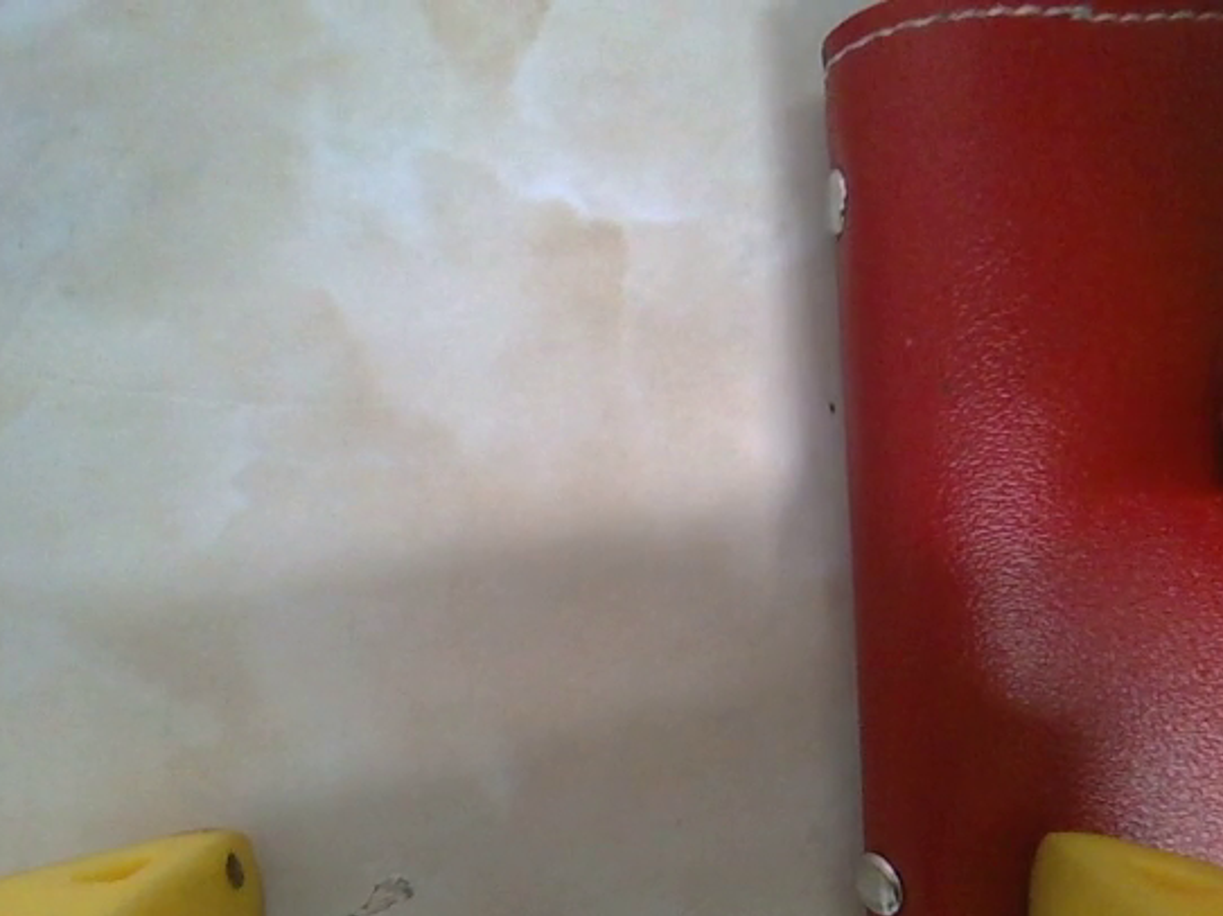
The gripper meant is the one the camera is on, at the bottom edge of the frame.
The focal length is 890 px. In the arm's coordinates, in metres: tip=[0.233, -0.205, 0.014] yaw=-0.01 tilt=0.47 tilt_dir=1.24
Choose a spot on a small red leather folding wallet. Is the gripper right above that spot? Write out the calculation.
Small red leather folding wallet: at (1109, 201)
Spot straight below the gripper: (635, 857)
Offset right in the picture ≈ 0.045 m
Offset up in the picture ≈ 0.069 m
Picture right, in the arm's axes = (cos(yaw), sin(yaw)) = (cos(-0.01), sin(-0.01)) = (1.000, -0.010)
Picture up, in the arm's axes = (-sin(yaw), cos(yaw)) = (0.010, 1.000)
Move = offset right × picture right + offset up × picture up = 0.045 × (1.000, -0.010) + 0.069 × (0.010, 1.000) = (0.046, 0.069) m
Goal = tip + move = (0.233, -0.205) + (0.046, 0.069) = (0.279, -0.136) m
Distance to move = √(0.046² + 0.069²) = 0.083 m
Lined up (within 0.02 m)? 0.083 ≥ 0.02, so no
